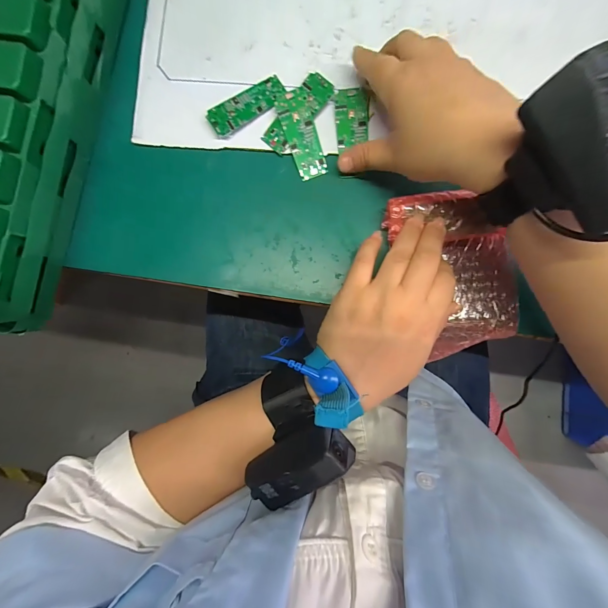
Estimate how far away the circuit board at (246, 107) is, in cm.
27.0
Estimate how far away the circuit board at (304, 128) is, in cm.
26.5
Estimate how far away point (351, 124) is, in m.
0.26
